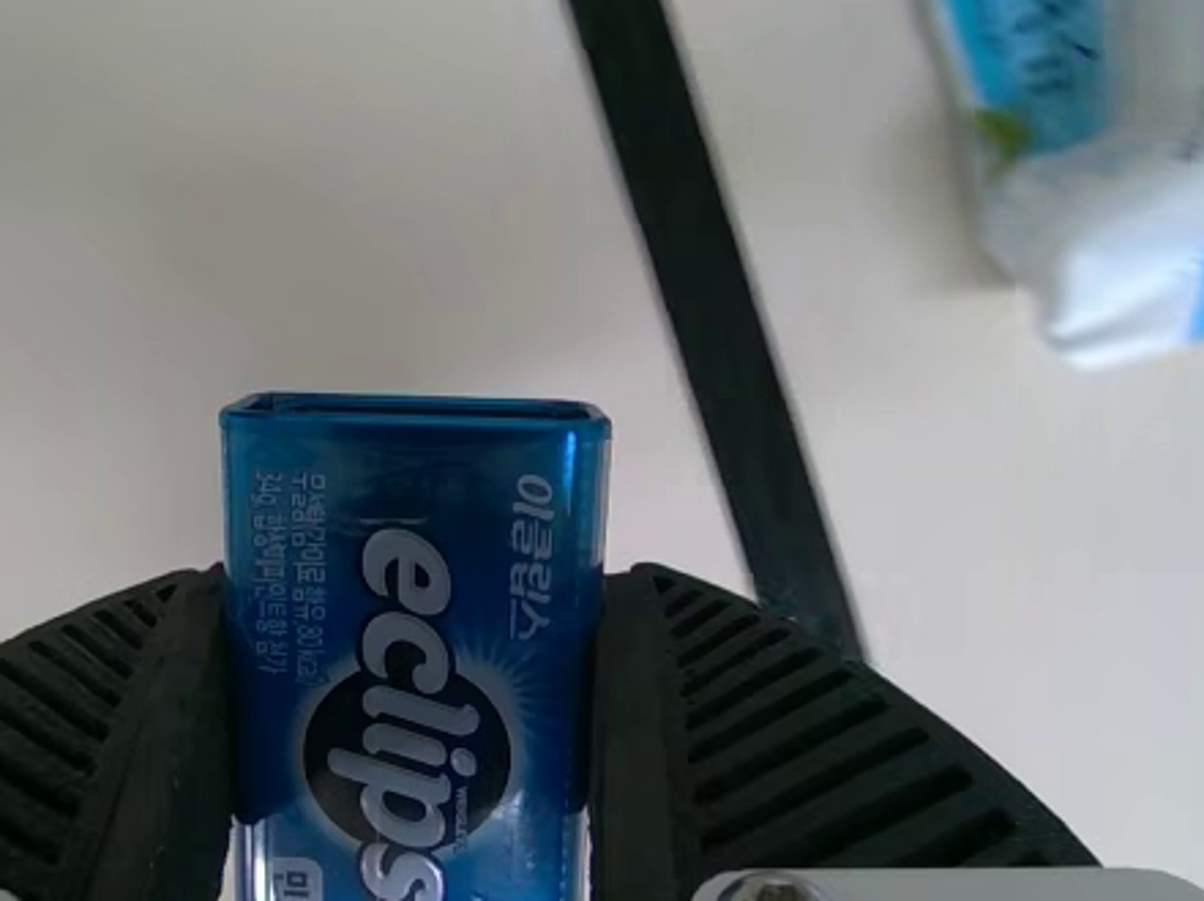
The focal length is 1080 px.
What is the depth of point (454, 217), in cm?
21.1
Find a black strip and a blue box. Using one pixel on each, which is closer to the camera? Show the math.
Black strip: at (700, 260), depth ≈ 20.8 cm
Blue box: at (410, 834), depth ≈ 10.9 cm
Depths: 10.9 < 20.8
Answer: blue box
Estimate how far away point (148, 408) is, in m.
0.220
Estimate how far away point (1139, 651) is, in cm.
21.1
